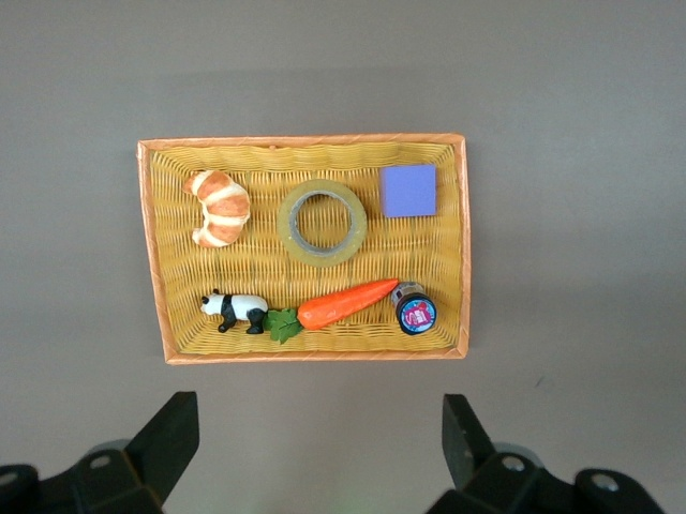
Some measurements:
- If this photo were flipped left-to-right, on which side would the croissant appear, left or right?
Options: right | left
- right
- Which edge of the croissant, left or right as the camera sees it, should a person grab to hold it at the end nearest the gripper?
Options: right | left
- right
